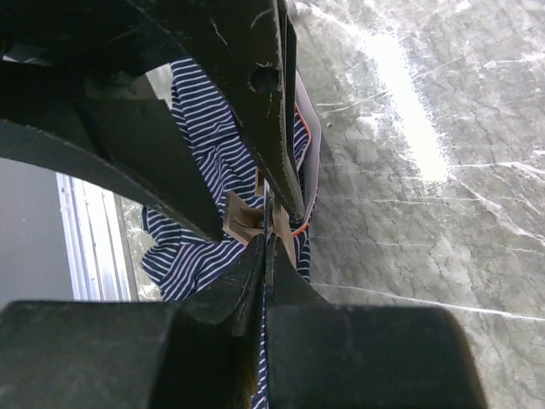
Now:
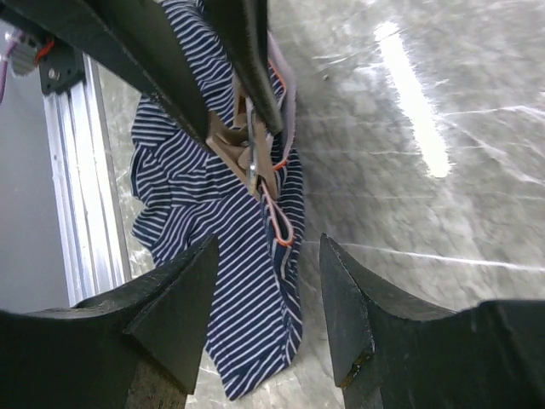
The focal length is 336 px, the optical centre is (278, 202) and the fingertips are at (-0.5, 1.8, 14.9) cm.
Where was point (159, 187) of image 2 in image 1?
[169, 224]
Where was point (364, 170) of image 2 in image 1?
[366, 217]
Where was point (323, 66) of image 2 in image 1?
[326, 114]
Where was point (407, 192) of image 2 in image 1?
[408, 239]
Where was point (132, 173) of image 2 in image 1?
[143, 209]
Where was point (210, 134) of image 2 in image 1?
[227, 220]
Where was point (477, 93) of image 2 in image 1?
[474, 147]
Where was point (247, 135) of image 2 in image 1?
[263, 217]
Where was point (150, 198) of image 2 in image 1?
[160, 236]
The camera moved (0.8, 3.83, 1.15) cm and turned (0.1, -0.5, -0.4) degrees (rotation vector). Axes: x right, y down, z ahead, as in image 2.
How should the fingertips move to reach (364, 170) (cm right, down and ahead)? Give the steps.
Match in image 1: (366, 217)
Lens distortion: small
Corrected for the turn = (366, 217) rotated by (-0.1, 0.5, 0.4) degrees = (369, 218)
Parallax in y = 218 − 170 = 48 px
Pixels from centre = 218 − 202 = 16 px
Depth = (focal length × move down − pixels from centre × move ahead) ÷ parallax = (336 × 3.83 − 16 × 1.15) ÷ 48 = (1286.88 − 18.4) ÷ 48 = 1268.48 ÷ 48 = 26.4 cm
Right of the camera = (x − centre x) × depth ÷ focal length = (364 − 278) × 26.4 ÷ 336 = 6.8 cm
Down from the camera = (y − centre y) × depth ÷ focal length = (170 − 202) × 26.4 ÷ 336 = -2.5 cm
From the fingertips = (right, down, depth) − fingertips = (6.8, -2.5, 26.4) − (-0.5, 1.8, 14.9) = (7.3, -4.3, 11.5) cm
Would the fingertips close on that exact spot? no
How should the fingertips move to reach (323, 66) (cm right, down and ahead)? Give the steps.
Match in image 1: (326, 114)
Lens distortion: small
Corrected for the turn = (326, 114) rotated by (-0.1, 0.5, 0.4) degrees = (330, 115)
Parallax in y = 115 − 66 = 49 px
Pixels from centre = 115 − 202 = -87 px
Depth = (focal length × move down − pixels from centre × move ahead) ÷ parallax = (336 × 3.83 − (-87) × 1.15) ÷ 49 = (1286.88 − (-100.05)) ÷ 49 = 1386.93 ÷ 49 = 28.3 cm
Right of the camera = (x − centre x) × depth ÷ focal length = (323 − 278) × 28.3 ÷ 336 = 3.8 cm
Down from the camera = (y − centre y) × depth ÷ focal length = (66 − 202) × 28.3 ÷ 336 = -11.5 cm
From the fingertips = (right, down, depth) − fingertips = (3.8, -11.5, 28.3) − (-0.5, 1.8, 14.9) = (4.3, -13.3, 13.4) cm
Would the fingertips close on that exact spot? no
